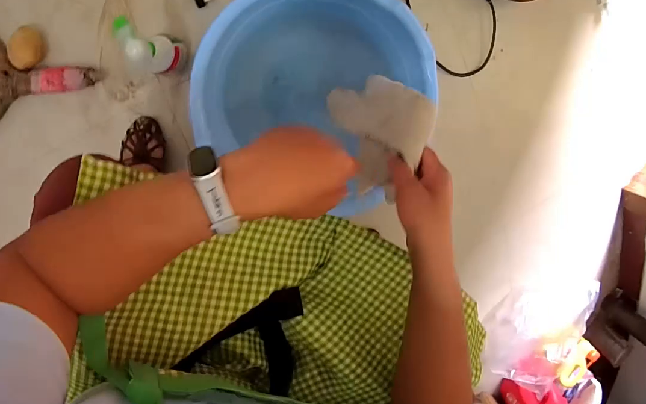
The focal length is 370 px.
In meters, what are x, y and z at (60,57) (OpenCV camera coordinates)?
(-0.535, -0.284, 0.578)

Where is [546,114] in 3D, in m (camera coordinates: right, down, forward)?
(0.556, -0.186, 0.772)

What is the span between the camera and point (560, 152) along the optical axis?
0.81 metres

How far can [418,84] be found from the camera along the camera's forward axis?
0.58 meters

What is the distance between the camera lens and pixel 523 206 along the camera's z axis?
86.5 cm

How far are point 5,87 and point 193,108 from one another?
0.47 m

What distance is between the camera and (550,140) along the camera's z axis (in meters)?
0.80

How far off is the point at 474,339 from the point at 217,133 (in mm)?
476

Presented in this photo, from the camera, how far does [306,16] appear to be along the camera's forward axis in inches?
22.57

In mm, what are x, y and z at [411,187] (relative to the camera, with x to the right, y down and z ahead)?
(83, -13, 343)

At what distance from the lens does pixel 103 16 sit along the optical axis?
571 millimetres

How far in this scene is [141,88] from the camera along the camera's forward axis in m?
0.63

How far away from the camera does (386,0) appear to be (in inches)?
18.81

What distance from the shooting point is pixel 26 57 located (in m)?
0.52
